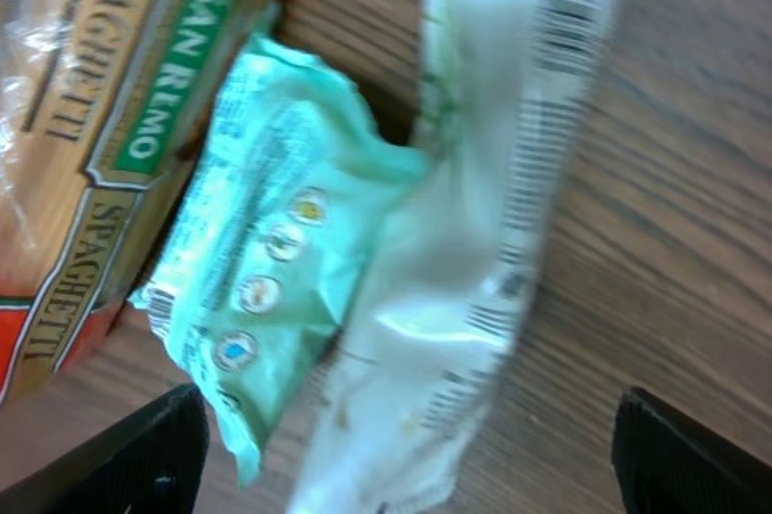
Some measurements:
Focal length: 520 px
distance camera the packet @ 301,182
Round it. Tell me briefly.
The camera is 6 inches from the packet @ 301,182.
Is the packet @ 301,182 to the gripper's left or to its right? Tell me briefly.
Confirmed: left.
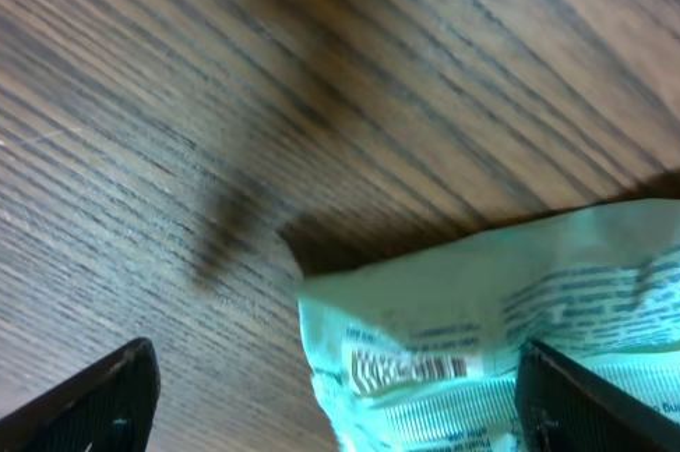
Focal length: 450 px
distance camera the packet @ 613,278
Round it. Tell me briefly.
The camera is 4 inches from the packet @ 613,278.
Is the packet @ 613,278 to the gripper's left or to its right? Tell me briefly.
Confirmed: right.
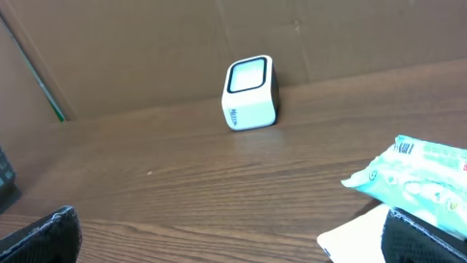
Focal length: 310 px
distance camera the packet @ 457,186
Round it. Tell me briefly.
The camera is 9 inches from the packet @ 457,186.
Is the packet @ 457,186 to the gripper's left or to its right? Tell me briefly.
Confirmed: right.
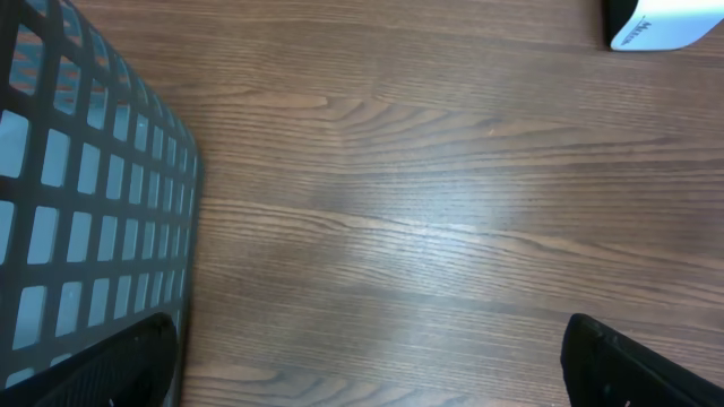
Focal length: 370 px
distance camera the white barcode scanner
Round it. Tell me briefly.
The camera is 14 inches from the white barcode scanner.
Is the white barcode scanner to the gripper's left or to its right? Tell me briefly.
Confirmed: right.
